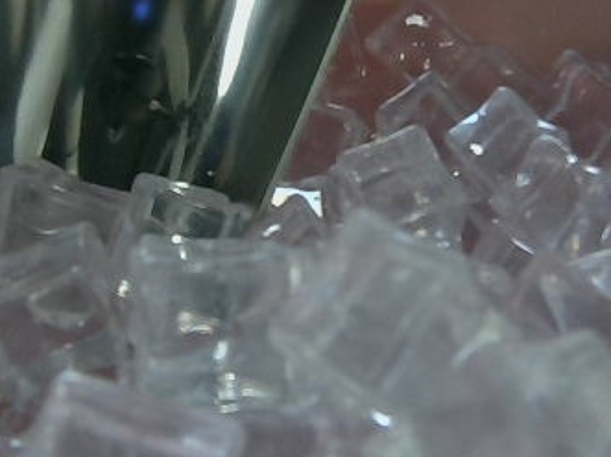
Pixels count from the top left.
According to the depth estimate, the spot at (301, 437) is 14cm from the camera.
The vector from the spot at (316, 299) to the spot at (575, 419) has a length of 5cm.
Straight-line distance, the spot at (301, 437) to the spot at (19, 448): 5cm.
